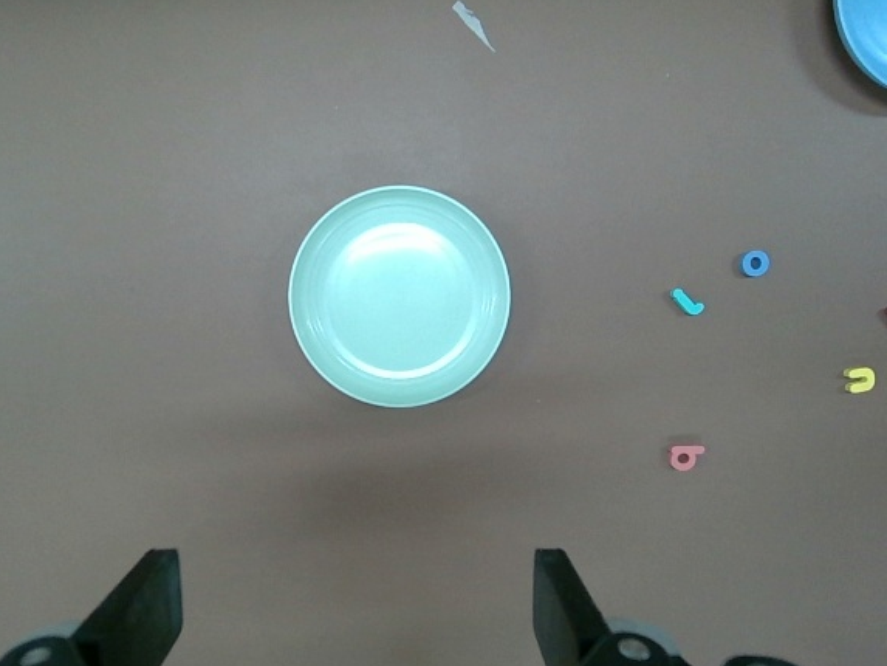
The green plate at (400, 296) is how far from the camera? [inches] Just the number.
21.8

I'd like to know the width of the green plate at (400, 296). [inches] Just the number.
7.7

